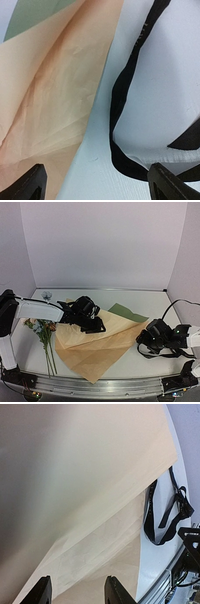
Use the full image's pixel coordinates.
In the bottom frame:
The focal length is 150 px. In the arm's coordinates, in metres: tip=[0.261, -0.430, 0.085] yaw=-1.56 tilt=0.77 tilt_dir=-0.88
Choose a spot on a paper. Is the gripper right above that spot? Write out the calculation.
Paper: at (88, 549)
Where the gripper would land: (39, 554)
Error right in the image ~ 0.069 m
Error up in the image ~ -0.005 m, ignoring height (the point only appears above the landing spot because of the viewpoint)
Image right, in the arm's axes = (cos(yaw), sin(yaw)) = (cos(-1.56), sin(-1.56)) = (0.011, -1.000)
Image up, in the arm's axes = (-sin(yaw), cos(yaw)) = (1.000, 0.011)
Move = error right * image right + error up * image up = 0.069 * (0.011, -1.000) + (-0.005) * (1.000, 0.011) = (-0.004, -0.069) m
Goal = tip + move = (0.261, -0.430) + (-0.004, -0.069) = (0.257, -0.499) m
Length of the move = sqrt((-0.004)**2 + (-0.069)**2) = 0.069 m
Lined up (within 0.02 m)? 0.069 >= 0.02, so no
